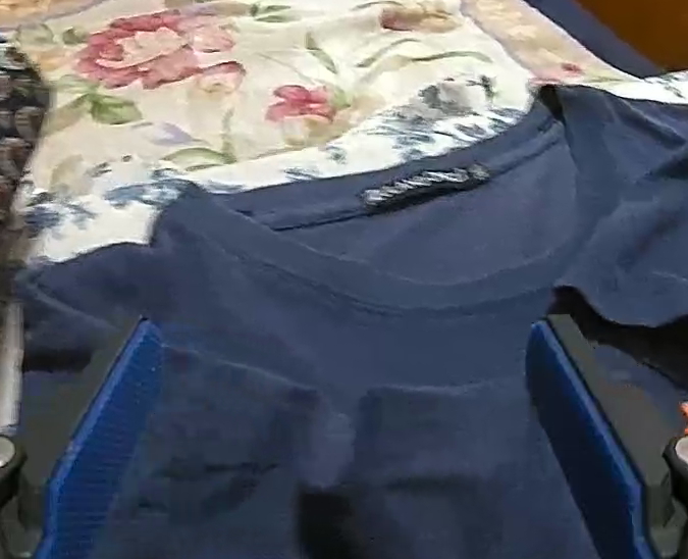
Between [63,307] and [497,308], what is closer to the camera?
[63,307]

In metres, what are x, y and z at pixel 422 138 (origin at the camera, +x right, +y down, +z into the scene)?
(0.039, -0.069, 0.303)

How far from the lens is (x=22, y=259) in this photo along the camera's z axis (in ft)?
0.776

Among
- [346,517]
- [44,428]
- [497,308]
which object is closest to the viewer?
[44,428]

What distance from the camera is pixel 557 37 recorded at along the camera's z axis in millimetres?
1024

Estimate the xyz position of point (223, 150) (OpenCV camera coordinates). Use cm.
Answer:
(-14.6, -15.3, 73.4)

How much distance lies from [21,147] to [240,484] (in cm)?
13.6

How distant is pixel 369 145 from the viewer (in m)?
0.300

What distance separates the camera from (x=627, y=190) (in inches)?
10.89

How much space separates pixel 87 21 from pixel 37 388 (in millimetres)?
992

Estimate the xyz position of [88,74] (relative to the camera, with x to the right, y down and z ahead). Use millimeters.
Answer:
(-391, -296, 855)

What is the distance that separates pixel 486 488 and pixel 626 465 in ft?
0.279

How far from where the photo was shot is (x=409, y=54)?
92.9cm

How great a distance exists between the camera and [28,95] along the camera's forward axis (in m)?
0.207

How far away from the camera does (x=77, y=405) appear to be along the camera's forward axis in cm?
9.4

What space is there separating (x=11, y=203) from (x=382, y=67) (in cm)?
78.3

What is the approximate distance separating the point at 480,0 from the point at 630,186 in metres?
0.979

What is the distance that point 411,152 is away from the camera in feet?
0.968

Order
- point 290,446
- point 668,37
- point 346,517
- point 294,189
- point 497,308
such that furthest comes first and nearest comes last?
1. point 668,37
2. point 294,189
3. point 497,308
4. point 290,446
5. point 346,517

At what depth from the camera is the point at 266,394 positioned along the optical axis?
190 millimetres

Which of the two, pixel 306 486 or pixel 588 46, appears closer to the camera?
pixel 306 486

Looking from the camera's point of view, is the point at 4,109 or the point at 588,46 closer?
the point at 4,109

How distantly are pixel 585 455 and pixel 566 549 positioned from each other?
0.270ft
